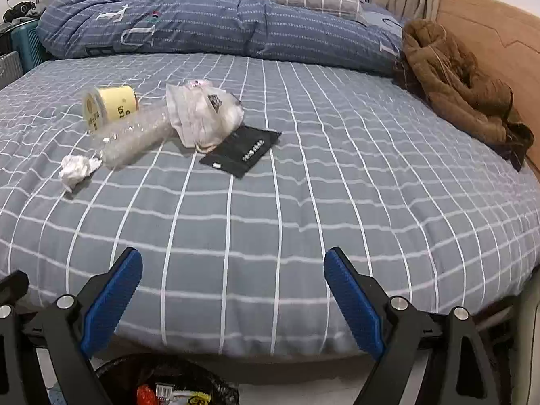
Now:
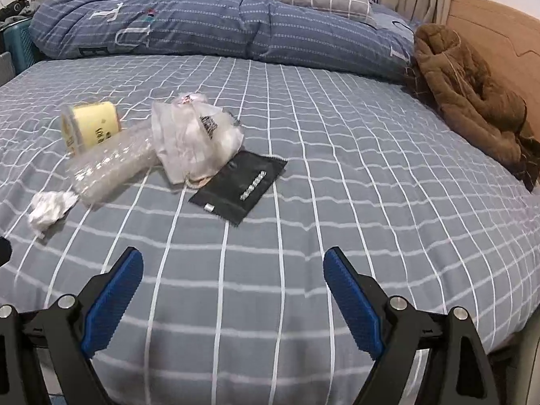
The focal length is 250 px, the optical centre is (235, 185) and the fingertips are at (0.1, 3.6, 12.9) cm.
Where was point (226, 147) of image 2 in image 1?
[229, 121]
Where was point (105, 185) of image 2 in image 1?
[127, 150]
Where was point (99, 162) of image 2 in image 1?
[123, 129]
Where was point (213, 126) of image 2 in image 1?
[219, 103]
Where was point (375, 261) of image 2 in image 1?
[360, 208]
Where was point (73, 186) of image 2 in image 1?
[97, 154]
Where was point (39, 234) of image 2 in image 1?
[68, 188]
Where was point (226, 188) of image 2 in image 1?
[230, 152]
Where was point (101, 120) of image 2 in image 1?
[122, 100]
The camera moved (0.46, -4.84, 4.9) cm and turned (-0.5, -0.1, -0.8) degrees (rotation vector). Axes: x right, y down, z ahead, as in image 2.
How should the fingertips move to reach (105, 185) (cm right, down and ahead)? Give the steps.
Match in image 1: (127, 150)
Lens distortion: too large to triangulate
Depth by eye ≈ 23.9 cm
Right of the camera ≈ -13.8 cm
Down from the camera ≈ 0.0 cm
Offset = (right, down, depth) - fingertips = (-13.8, 0.0, 23.9) - (0.1, 3.6, 12.9) = (-13.9, -3.6, 11.0) cm
Between the fingers? no
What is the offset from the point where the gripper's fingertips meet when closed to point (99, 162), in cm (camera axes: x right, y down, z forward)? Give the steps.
Match in image 1: (123, 129)
Lens distortion: too large to triangulate
Depth by eye ≈ 24.4 cm
Right of the camera ≈ -14.9 cm
Down from the camera ≈ -2.6 cm
Offset = (right, down, depth) - fingertips = (-14.9, -2.6, 24.4) - (0.1, 3.6, 12.9) = (-15.0, -6.2, 11.5) cm
Between the fingers? no
